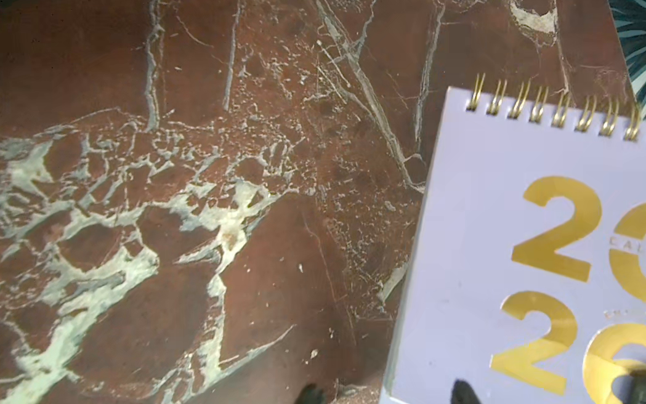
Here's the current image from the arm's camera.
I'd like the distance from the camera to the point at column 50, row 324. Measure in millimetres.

About 231 millimetres

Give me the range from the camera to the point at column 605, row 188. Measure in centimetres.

About 14.1 centimetres

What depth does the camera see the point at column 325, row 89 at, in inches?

About 11.2 inches

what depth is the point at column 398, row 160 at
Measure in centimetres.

About 30.1 centimetres

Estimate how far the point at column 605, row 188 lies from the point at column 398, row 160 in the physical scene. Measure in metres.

About 0.169 metres

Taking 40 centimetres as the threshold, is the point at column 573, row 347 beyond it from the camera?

No

